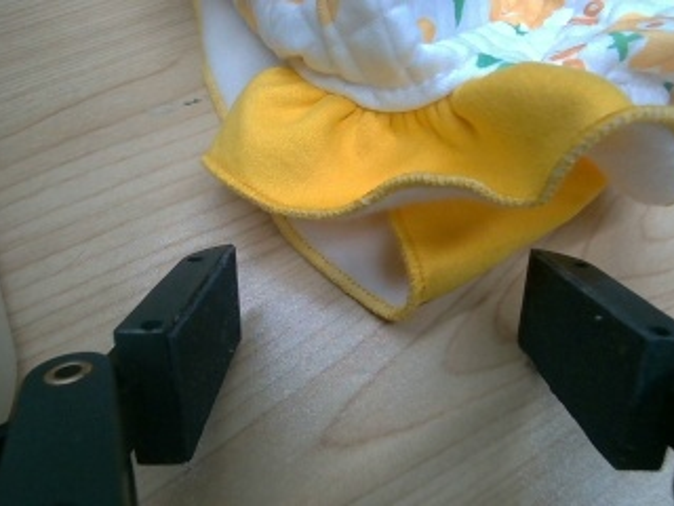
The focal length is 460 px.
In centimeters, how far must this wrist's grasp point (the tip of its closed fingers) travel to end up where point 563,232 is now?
5.2

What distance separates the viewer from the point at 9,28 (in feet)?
0.53

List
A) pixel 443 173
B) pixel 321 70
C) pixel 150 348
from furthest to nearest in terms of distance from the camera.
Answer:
pixel 321 70
pixel 443 173
pixel 150 348

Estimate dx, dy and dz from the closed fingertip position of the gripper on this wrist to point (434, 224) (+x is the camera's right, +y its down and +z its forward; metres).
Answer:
(0.012, -0.014, -0.012)

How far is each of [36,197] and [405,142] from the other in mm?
100

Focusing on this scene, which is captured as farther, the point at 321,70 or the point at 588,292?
the point at 321,70

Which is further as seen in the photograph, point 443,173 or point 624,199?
point 624,199

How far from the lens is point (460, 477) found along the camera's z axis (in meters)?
0.09

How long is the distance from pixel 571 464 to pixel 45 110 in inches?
6.72

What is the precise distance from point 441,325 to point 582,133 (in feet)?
0.17

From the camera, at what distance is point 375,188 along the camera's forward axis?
0.307ft

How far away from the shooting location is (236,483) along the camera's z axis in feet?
0.30

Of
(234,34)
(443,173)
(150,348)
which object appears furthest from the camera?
(234,34)

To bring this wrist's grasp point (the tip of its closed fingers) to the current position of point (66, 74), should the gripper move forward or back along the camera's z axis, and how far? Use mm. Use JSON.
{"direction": "forward", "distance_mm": 35}

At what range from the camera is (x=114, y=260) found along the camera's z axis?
115 mm

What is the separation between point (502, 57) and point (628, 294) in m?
0.06

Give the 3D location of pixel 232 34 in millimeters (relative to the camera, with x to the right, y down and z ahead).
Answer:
(-34, -71, 148)

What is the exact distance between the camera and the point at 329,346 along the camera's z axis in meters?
0.10

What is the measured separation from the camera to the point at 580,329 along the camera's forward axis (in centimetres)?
7.5

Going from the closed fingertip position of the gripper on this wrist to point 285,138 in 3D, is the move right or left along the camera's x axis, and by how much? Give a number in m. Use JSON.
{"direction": "left", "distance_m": 0.021}

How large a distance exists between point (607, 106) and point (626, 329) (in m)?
0.04

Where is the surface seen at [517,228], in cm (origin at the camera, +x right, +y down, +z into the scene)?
(4.1, -0.5, 10.3)

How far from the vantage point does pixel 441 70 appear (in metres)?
0.10

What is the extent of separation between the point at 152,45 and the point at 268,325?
0.11 m

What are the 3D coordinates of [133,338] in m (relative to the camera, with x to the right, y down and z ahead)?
(-0.028, 0.012, 0.063)

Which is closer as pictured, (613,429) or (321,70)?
(613,429)

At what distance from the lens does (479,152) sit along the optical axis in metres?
0.09
